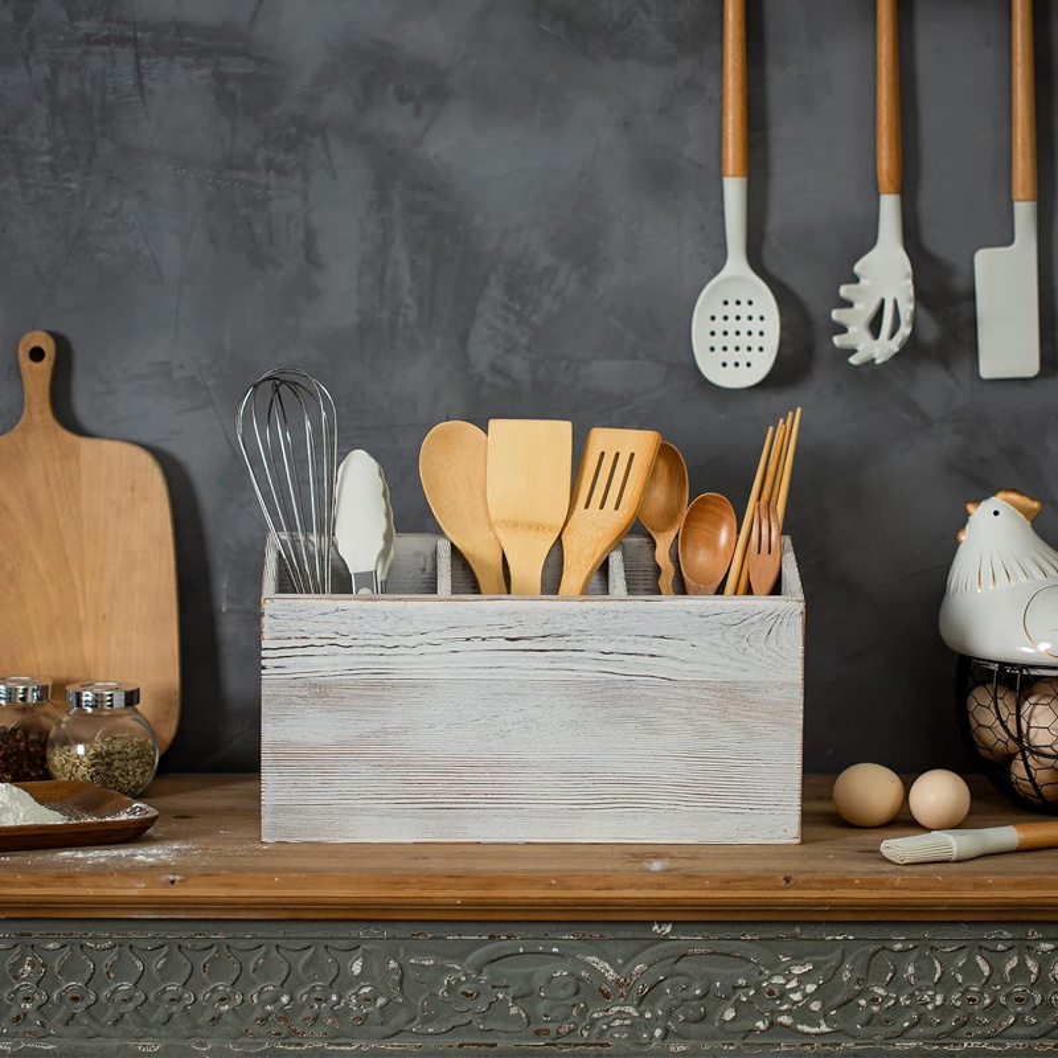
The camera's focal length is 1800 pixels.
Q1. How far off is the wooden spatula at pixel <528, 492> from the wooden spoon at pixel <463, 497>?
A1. About 0.05 m.

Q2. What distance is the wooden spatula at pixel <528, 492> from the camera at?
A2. About 1.21 m.

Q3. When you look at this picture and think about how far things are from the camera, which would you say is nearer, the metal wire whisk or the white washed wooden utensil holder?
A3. The white washed wooden utensil holder.

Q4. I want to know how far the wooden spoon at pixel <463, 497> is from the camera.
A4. About 1.24 m.

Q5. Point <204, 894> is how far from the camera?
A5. About 1.09 m.

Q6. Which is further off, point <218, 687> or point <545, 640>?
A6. Point <218, 687>.

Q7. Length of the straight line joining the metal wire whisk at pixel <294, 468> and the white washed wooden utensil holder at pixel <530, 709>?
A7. About 0.34 m.

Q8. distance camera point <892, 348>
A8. About 1.35 m.

